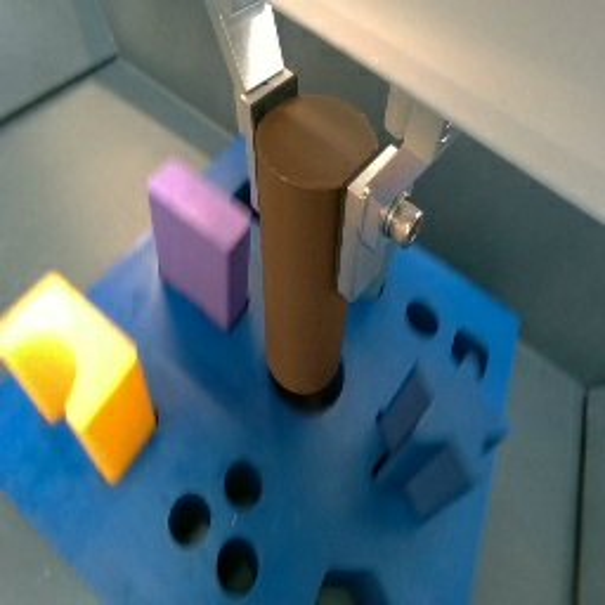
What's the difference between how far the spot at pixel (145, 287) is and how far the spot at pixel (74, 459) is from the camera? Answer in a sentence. The depth gap between the spot at pixel (74, 459) and the farther spot at pixel (145, 287) is 4.8 cm.
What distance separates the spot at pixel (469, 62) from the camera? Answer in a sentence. The distance from the camera to the spot at pixel (469, 62) is 6.6 cm.
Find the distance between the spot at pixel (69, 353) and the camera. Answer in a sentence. Relative to the camera, the spot at pixel (69, 353) sits at a depth of 14.4 cm.
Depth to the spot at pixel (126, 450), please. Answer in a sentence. Measured from the camera, the spot at pixel (126, 450) is 16.4 cm away.
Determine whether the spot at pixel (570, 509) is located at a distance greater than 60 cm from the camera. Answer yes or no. no
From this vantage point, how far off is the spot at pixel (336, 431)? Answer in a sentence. The camera sees the spot at pixel (336, 431) at a depth of 19.5 cm.
